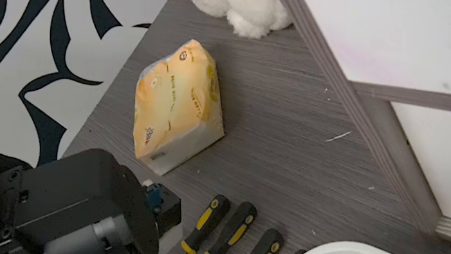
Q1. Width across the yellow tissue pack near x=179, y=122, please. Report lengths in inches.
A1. 4.4 inches

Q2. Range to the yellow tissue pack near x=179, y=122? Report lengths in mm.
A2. 459 millimetres

